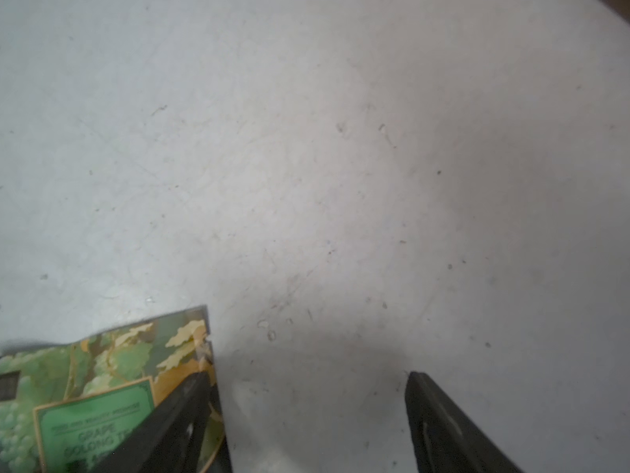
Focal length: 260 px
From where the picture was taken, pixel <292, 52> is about 10.3 centimetres away.
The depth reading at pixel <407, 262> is 10.3 centimetres.
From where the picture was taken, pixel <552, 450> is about 10.3 centimetres away.
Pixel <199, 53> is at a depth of 9.9 centimetres.
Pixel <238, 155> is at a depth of 9.9 centimetres.
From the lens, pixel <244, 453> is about 9.4 centimetres away.
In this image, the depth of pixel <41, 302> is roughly 9.1 centimetres.
